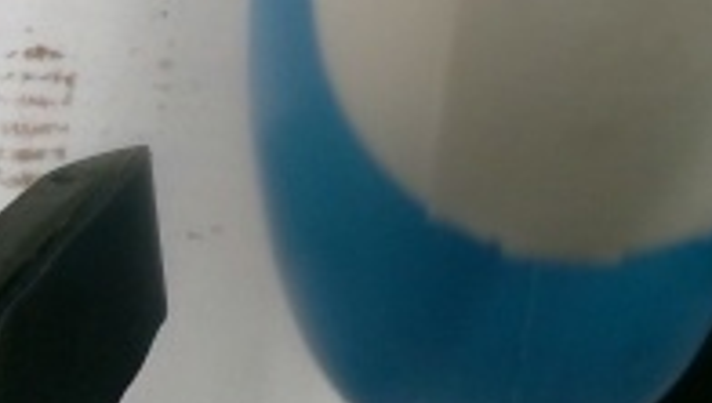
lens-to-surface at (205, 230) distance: 35.5 cm
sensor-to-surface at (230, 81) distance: 35.2 cm
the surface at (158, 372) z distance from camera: 35.8 cm
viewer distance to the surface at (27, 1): 35.1 cm
